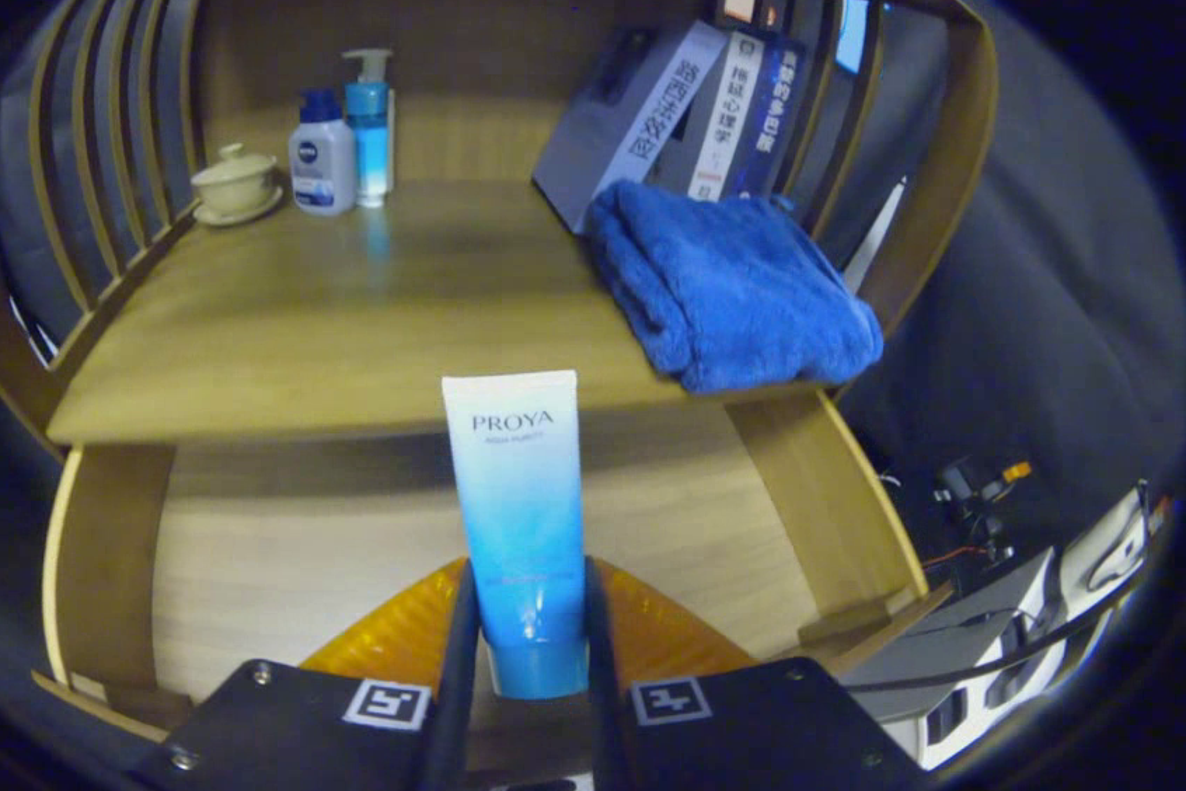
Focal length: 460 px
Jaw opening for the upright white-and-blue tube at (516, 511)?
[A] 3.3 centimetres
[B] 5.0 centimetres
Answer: [A] 3.3 centimetres
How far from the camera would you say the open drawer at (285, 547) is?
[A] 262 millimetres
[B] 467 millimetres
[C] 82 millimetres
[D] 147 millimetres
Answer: [A] 262 millimetres
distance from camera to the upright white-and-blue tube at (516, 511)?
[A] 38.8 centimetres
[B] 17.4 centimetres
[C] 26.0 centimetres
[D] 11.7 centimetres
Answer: [D] 11.7 centimetres
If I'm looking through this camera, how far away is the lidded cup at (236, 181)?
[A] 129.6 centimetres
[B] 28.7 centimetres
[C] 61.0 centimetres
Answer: [B] 28.7 centimetres
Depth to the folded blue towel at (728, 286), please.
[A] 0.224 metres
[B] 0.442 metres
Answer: [A] 0.224 metres
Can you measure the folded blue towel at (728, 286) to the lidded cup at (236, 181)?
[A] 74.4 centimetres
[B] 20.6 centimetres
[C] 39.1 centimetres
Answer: [C] 39.1 centimetres
